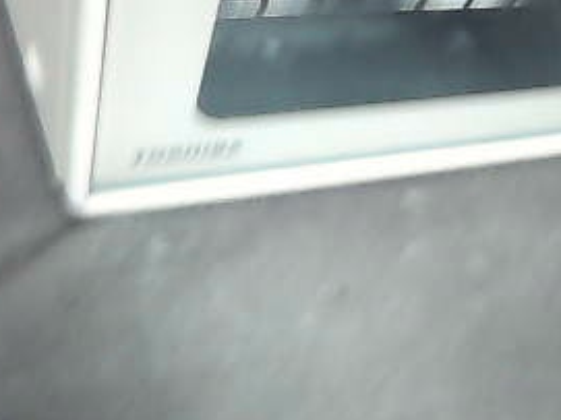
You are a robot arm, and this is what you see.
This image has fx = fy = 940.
<question>does the point at (483, 170) sit closer to the lens than the point at (259, 350) does</question>
<answer>No</answer>
<question>Looking at this photo, what's the depth of the point at (323, 178)? Answer in inches. Leave out the unit.</question>
<answer>15.9</answer>
<question>Depth reading at the point at (489, 137)? Answer in inches. Leave out the unit.</question>
<answer>16.8</answer>
<question>Depth ordering question: the point at (282, 332) in front of the point at (441, 30) relative to the camera?</question>
<answer>Yes</answer>
<question>What's the depth of the point at (32, 3) in this frame? Answer in inches. Leave out the unit.</question>
<answer>14.0</answer>
